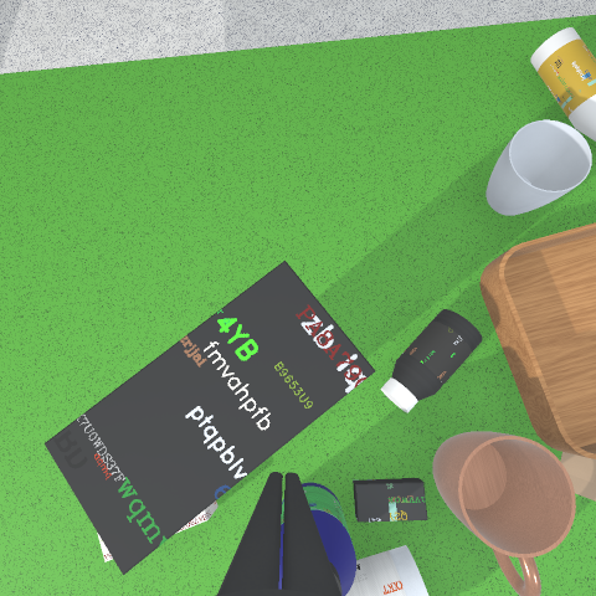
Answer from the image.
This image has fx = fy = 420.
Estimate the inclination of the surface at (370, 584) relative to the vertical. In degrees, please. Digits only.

38

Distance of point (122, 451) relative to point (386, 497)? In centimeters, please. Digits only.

25.2

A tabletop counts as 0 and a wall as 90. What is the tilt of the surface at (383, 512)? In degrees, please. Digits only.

0

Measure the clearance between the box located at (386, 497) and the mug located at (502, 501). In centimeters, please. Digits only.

1.0

